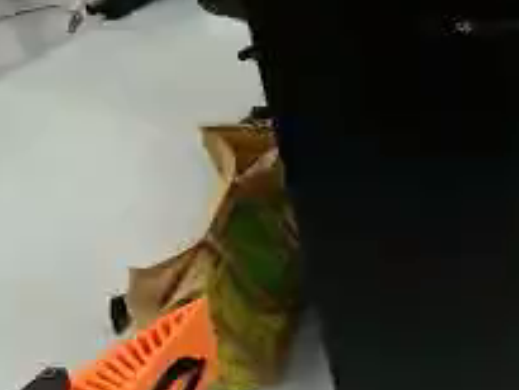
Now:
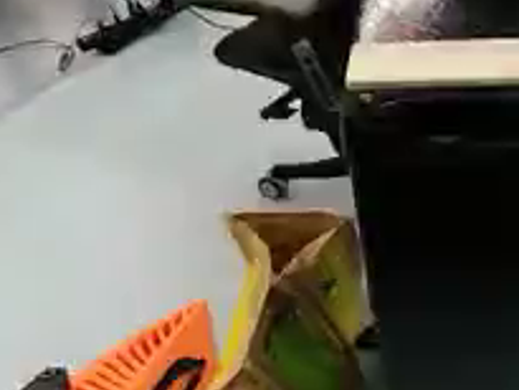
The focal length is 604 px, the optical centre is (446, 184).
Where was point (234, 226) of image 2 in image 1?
[205, 137]
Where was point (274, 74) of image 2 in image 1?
[247, 16]
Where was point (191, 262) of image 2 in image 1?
[177, 187]
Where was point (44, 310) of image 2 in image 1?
[48, 222]
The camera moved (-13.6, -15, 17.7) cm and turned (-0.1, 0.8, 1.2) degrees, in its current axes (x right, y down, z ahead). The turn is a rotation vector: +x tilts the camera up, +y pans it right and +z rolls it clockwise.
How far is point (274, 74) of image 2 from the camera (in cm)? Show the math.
In image 1: (247, 16)
Lens distortion: small
Corrected for the turn = (247, 16) rotated by (0.1, -0.8, -1.2) degrees = (234, 18)
Disparity in y = 18 - 74 = -56 px
Pixels from centre = 18 - 184 = -166 px
Depth = (focal length * move down - pixels from centre * move ahead) / disparity = (604 * (-15) - (-166) * 17.7) / (-56) = (-9060 - (-2938.2)) / (-56) = -6121.8 / (-56) = 109.3 cm
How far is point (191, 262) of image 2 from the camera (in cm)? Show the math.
In image 1: (177, 187)
Lens distortion: small
Corrected for the turn = (177, 187) rotated by (0.1, -0.8, -1.2) degrees = (167, 192)
Disparity in y = 192 - 262 = -70 px
Pixels from centre = 192 - 184 = 8 px
Depth = (focal length * move down - pixels from centre * move ahead) / disparity = (604 * (-15) - 8 * 17.7) / (-70) = (-9060 - 141.6) / (-70) = -9201.6 / (-70) = 131.5 cm
